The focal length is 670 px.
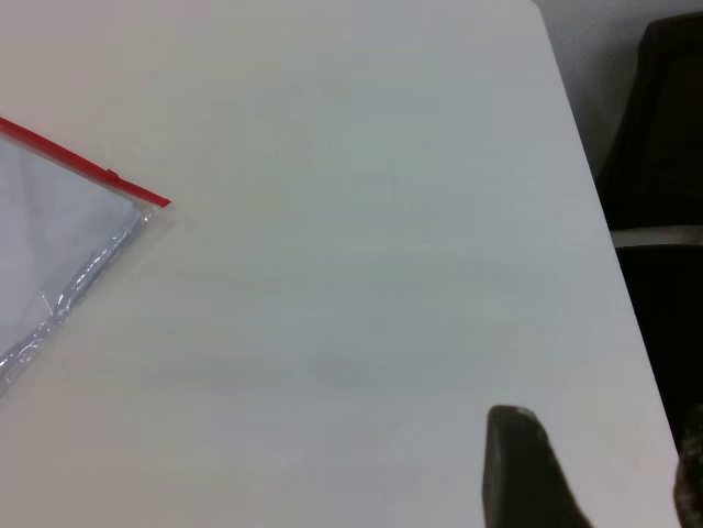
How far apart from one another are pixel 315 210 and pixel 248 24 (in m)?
0.247

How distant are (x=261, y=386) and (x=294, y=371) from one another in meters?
0.027

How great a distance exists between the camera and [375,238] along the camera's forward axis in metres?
0.569

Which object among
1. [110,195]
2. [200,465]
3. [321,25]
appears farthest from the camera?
[321,25]

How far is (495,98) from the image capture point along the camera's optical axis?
665 millimetres

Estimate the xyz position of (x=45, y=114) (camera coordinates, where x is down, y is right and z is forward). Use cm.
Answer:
(-14.2, -27.4, 61.8)

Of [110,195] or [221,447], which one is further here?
[110,195]

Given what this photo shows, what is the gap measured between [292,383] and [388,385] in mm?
71

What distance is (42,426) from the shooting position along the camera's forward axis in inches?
18.52

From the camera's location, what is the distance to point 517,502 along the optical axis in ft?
0.293

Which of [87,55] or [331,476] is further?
[87,55]

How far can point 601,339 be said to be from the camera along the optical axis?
0.530 m

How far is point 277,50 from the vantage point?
682mm

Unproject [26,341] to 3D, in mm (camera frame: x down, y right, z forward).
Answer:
(53, -236, 500)

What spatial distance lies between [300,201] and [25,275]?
8.93 inches

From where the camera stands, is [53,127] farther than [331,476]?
Yes

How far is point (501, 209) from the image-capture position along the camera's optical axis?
23.34 inches

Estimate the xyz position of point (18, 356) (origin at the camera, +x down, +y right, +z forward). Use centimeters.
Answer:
(6.4, -24.0, 49.5)

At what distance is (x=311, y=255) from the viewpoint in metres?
0.556

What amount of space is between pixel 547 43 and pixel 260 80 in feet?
1.006

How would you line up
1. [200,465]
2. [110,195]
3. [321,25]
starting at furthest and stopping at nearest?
[321,25] → [110,195] → [200,465]

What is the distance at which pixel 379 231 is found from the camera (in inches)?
22.56

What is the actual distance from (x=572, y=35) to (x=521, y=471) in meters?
0.929
